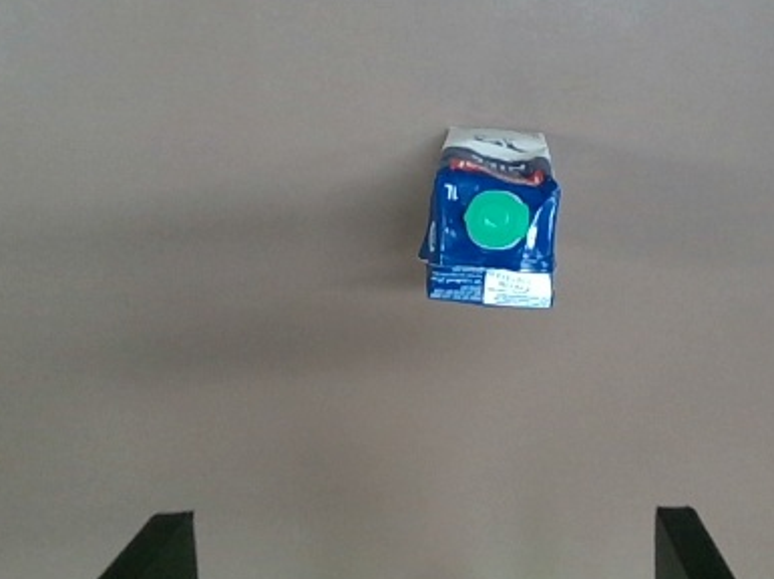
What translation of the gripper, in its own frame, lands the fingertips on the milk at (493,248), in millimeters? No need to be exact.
right 22 mm, up 24 mm, forward 265 mm
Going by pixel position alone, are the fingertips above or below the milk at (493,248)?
below
